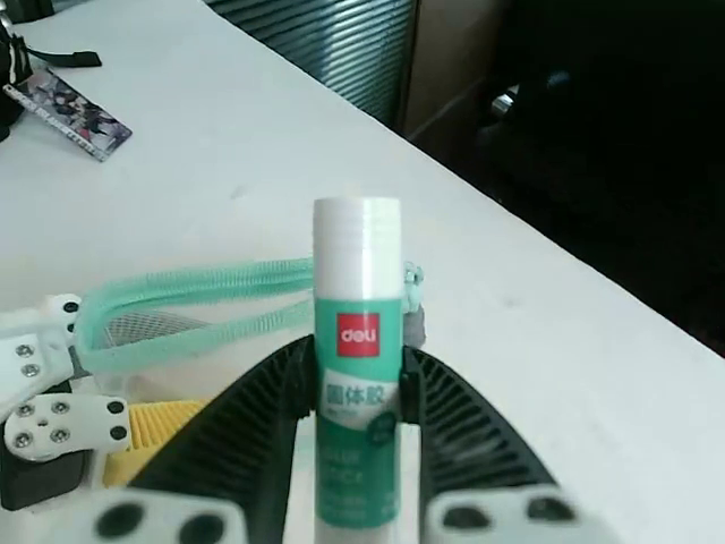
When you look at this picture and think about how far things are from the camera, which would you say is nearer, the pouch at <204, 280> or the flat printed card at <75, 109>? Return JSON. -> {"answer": "pouch"}
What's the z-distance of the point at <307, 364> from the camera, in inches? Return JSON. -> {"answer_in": 5.0}
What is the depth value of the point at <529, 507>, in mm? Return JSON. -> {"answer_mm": 77}
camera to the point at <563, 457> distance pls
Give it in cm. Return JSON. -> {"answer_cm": 40.4}
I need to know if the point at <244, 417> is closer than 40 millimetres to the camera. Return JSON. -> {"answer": false}
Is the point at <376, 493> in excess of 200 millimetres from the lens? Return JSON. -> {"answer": false}
